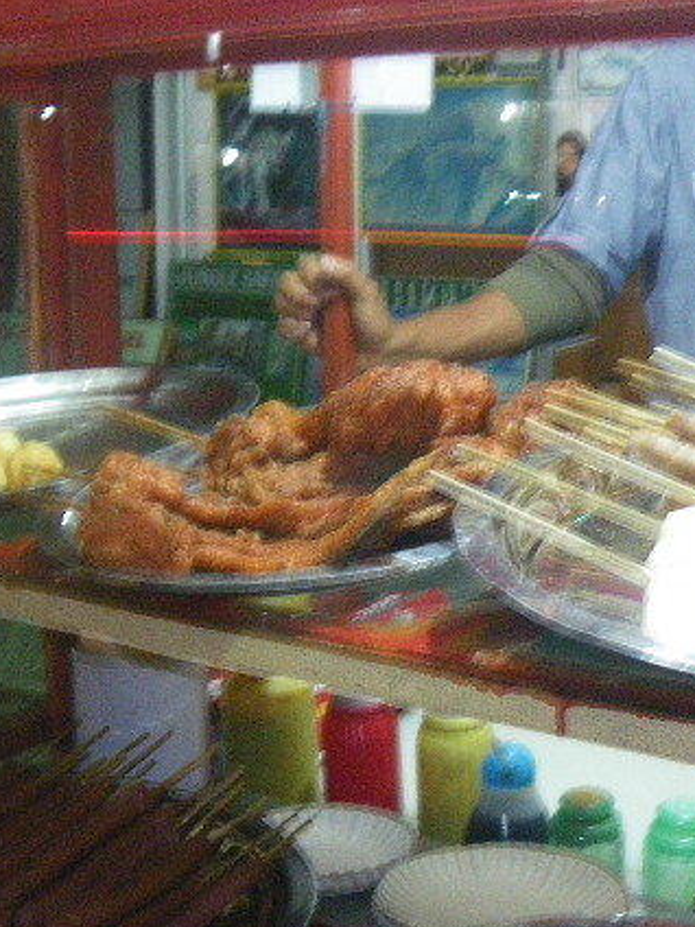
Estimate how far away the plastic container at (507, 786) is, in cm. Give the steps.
Edges: (507, 740), (507, 843)
Real size ≈ 7.8 cm
Apparent size = 843 - 740 = 103 px
Focal length ≈ 1510 px
Distance = focal length · real size / apparent size = 1510 · 7.8 / 103 = 114.3 cm
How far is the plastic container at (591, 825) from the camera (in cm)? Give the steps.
Edges: (563, 792), (622, 875)
Real size ≈ 7.4 cm
Apparent size = √((622 - 563)² + (875 - 792)²) = 102 px
Distance = focal length · real size / apparent size = 1510 · 7.4 / 102 = 109.5 cm
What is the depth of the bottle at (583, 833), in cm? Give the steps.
Edges: (563, 792), (622, 875)
Real size ≈ 7.4 cm
Apparent size = √((622 - 563)² + (875 - 792)²) = 102 px
Distance = focal length · real size / apparent size = 1510 · 7.4 / 102 = 109.5 cm
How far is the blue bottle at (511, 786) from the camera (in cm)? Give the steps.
Edges: (506, 741), (506, 842)
Real size ≈ 7.7 cm
Apparent size = 842 - 741 = 101 px
Distance = focal length · real size / apparent size = 1510 · 7.7 / 101 = 115.1 cm
